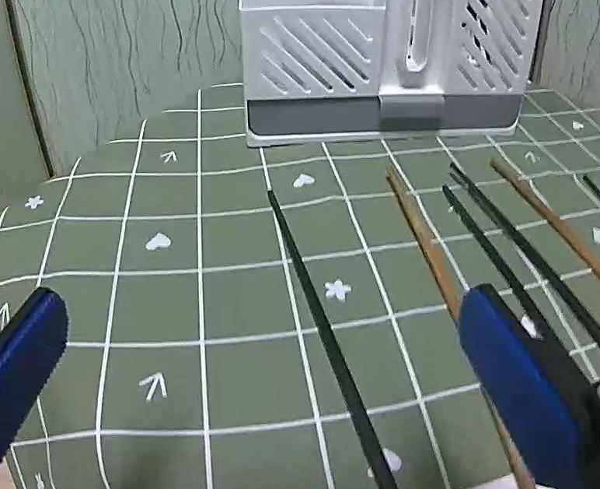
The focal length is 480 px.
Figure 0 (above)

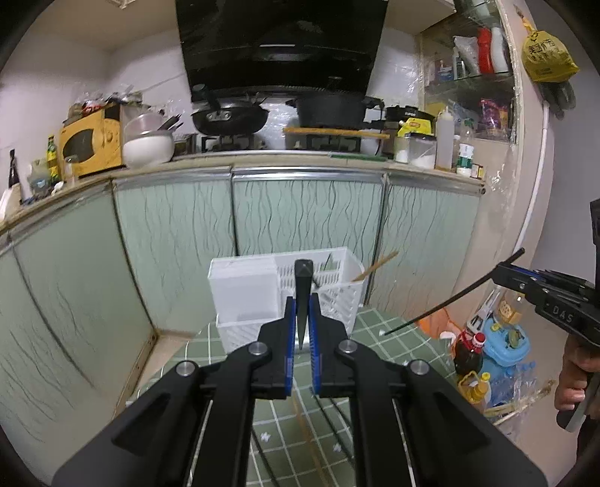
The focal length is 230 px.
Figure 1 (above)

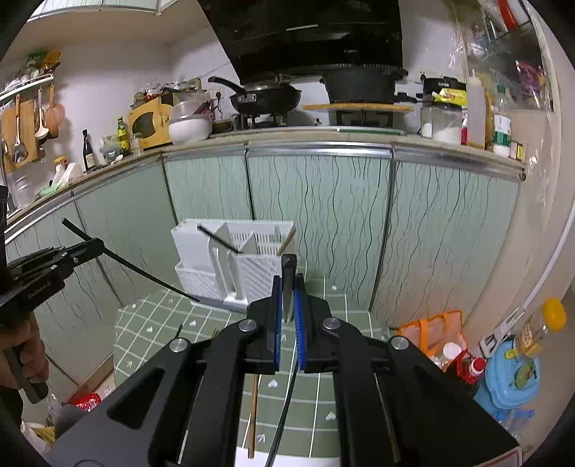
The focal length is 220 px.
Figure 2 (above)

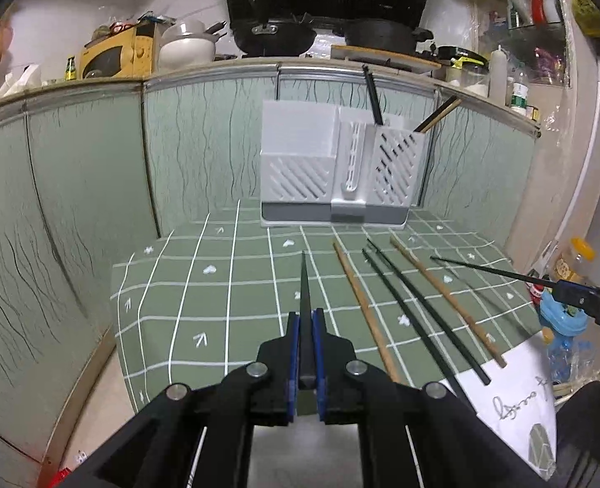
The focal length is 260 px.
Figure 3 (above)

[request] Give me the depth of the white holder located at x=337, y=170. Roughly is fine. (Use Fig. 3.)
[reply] The camera is 35 centimeters from the white holder located at x=337, y=170.
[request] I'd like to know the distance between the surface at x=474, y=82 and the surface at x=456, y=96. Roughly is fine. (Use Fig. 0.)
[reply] Around 2 centimeters.
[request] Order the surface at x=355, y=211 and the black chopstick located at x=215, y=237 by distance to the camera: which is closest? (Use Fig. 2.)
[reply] The nearer one is the black chopstick located at x=215, y=237.
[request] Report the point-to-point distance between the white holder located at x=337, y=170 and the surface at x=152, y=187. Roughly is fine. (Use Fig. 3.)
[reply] Roughly 72 centimeters in a straight line.
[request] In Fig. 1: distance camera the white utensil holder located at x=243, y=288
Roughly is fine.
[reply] 34 centimeters or so.
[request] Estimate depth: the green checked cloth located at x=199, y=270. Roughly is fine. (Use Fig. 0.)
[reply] Close to 27 centimeters.
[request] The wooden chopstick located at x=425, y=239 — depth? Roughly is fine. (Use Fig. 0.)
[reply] Close to 29 centimeters.
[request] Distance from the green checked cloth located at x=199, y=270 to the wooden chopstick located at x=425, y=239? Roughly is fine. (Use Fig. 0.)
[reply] 14 centimeters
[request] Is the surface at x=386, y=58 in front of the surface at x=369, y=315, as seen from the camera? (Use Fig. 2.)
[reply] No
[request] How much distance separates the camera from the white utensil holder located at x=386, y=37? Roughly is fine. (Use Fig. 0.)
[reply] Around 32 centimeters.
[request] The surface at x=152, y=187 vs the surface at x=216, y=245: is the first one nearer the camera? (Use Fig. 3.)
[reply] No
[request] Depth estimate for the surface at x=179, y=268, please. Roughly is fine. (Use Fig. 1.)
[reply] Estimated at 73 centimeters.
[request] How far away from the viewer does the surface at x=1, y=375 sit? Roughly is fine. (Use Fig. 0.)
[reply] It's roughly 8 centimeters from the lens.
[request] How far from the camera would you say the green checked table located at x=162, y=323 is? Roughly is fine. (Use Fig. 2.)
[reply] Close to 41 centimeters.
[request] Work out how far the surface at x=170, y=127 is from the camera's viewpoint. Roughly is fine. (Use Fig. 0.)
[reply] The surface at x=170, y=127 sits about 39 centimeters away.
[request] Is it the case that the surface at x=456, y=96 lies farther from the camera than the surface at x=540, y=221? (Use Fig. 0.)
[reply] Yes
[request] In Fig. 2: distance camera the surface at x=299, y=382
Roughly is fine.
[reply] I'd say 30 centimeters.
